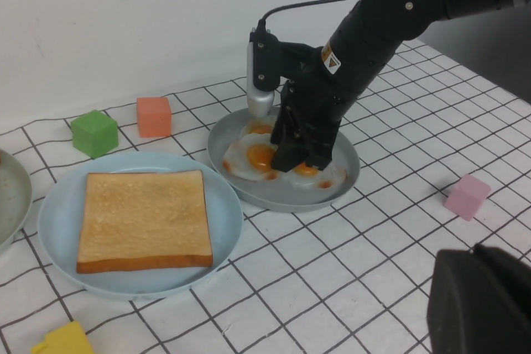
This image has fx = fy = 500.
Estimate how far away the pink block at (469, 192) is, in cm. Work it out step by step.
Real size: about 5.3 cm
Edges: (456, 214), (478, 179)
Size in pixels = sqrt((478 - 456)^2 + (214 - 179)^2) = 41 px
Distance = focal length * real size / size in pixels = 500 * 5.3 / 41 = 64.6 cm
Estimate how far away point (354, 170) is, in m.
0.629
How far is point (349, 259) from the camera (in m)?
0.529
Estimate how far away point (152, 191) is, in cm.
51.6
